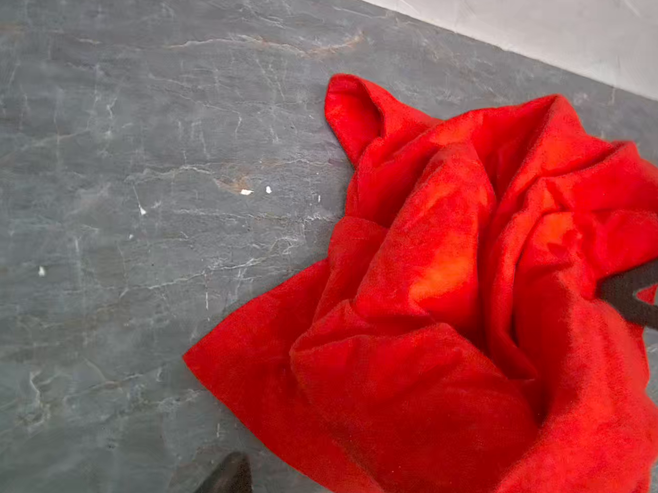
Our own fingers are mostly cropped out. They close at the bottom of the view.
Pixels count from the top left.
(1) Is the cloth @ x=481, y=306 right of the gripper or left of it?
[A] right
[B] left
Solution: A
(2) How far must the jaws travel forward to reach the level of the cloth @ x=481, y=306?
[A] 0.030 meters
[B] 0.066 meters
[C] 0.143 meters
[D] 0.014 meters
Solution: B
